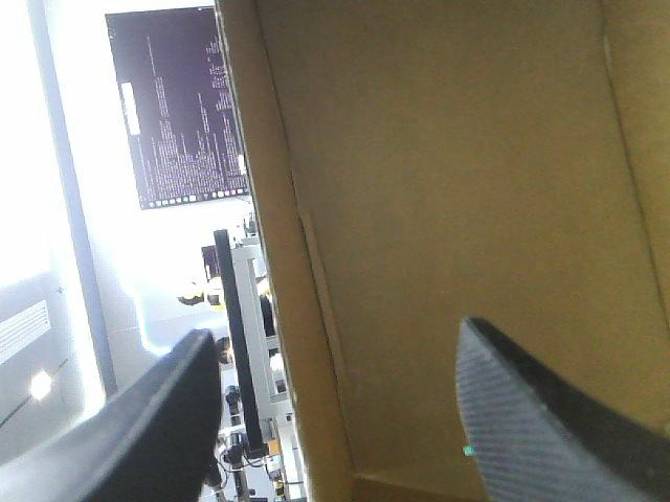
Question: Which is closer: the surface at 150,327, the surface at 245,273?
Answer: the surface at 245,273

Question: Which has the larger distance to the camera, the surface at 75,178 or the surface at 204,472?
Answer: the surface at 75,178

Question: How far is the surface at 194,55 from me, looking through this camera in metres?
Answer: 4.41 metres

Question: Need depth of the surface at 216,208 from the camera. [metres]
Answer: 4.53 metres

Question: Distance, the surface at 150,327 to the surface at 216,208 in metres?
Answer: 1.15 metres

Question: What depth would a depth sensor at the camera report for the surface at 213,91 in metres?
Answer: 4.51 metres

